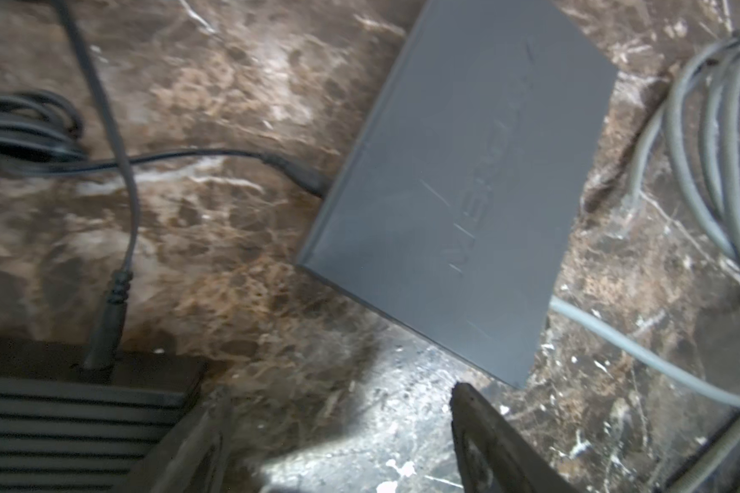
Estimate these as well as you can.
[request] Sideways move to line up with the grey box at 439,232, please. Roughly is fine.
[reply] Best guess: 4 cm to the right.
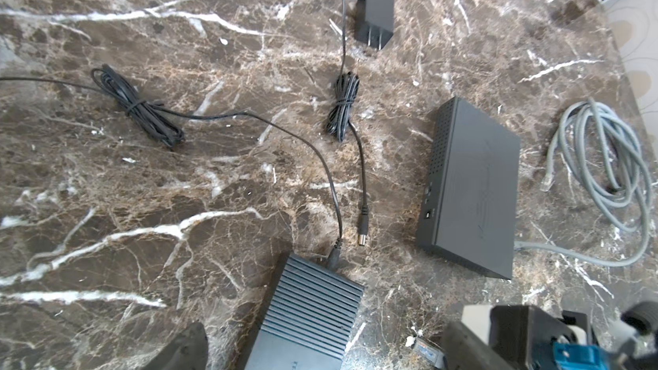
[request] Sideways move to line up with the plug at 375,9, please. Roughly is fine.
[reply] Best guess: 5 cm to the right.
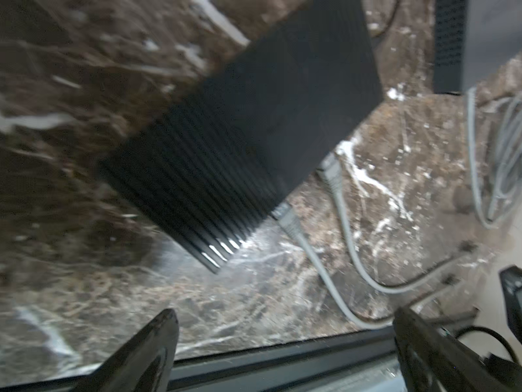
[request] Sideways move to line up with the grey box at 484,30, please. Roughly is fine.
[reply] Best guess: 17 cm to the right.
